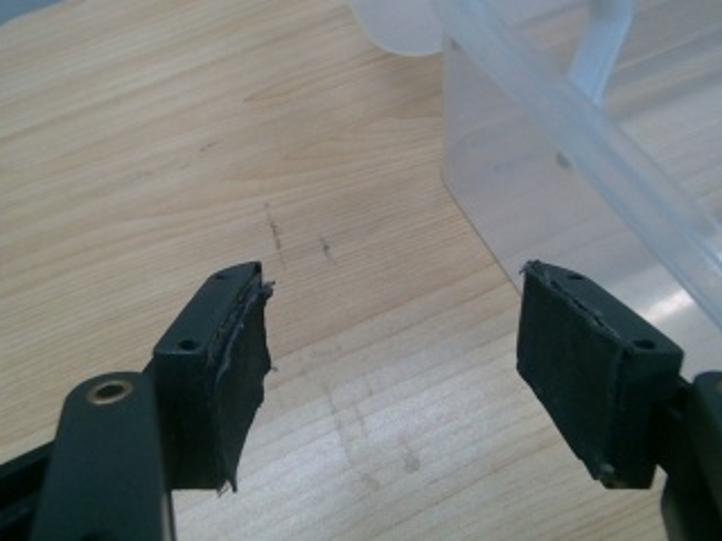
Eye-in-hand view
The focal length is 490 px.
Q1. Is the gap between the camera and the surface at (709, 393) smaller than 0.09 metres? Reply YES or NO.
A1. YES.

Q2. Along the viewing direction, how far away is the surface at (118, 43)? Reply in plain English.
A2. Along the camera's viewing axis, the surface at (118, 43) is 0.330 metres out.

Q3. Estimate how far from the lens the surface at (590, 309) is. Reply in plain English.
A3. In this image, the depth of the surface at (590, 309) is roughly 0.083 metres.

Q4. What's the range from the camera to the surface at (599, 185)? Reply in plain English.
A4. Relative to the camera, the surface at (599, 185) sits at a depth of 0.122 metres.

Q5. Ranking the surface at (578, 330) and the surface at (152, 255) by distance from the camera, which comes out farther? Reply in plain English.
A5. Of the surface at (578, 330) and the surface at (152, 255), the camera is farther from the surface at (152, 255).

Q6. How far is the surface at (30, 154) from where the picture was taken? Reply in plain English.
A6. The distance from the camera to the surface at (30, 154) comes out to 0.286 metres.

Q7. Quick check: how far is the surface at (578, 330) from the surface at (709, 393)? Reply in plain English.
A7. The estimated distance from the surface at (709, 393) to the surface at (578, 330) is 0.020 metres.

